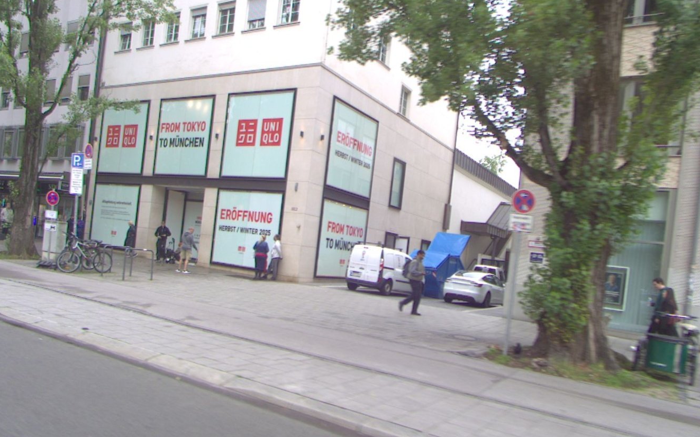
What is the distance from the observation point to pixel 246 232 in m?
22.3

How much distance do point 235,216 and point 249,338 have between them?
49.5 feet

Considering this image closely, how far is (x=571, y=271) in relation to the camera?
857cm

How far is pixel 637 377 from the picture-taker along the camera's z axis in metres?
7.78

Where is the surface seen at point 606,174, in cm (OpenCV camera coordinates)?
(423, -69, 862)

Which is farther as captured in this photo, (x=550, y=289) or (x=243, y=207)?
(x=243, y=207)

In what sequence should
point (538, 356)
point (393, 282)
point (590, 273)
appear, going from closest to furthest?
point (590, 273)
point (538, 356)
point (393, 282)

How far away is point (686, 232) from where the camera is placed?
14097 millimetres

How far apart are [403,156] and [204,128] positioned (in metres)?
10.1

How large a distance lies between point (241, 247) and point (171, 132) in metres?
7.16

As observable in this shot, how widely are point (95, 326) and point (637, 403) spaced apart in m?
7.72

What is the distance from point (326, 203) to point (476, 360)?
559 inches

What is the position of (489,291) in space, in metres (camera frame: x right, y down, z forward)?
(5.76, 2.89, 21.28)

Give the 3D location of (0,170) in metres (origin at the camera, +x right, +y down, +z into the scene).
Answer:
(-20.40, -2.63, 31.02)

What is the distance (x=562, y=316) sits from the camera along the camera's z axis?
8655mm

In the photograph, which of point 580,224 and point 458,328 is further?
point 458,328

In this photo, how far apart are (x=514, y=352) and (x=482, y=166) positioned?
31.0 meters

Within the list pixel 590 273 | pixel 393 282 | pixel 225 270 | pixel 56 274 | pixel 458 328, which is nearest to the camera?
pixel 590 273

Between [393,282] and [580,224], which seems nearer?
[580,224]

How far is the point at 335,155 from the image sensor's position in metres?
22.4

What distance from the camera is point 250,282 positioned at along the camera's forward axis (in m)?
18.4

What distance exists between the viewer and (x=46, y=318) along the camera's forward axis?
25.7 ft

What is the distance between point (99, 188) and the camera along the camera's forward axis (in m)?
28.2
